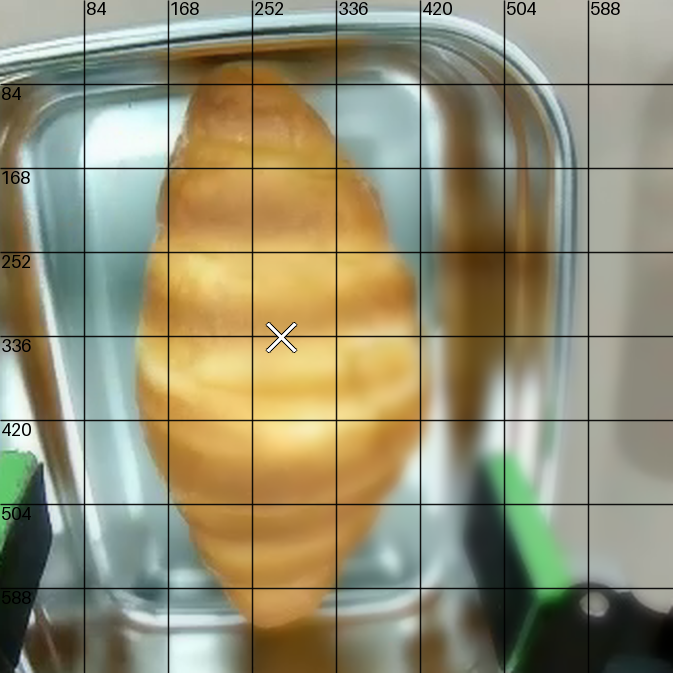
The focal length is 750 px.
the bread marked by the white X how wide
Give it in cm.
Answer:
6.1 centimeters
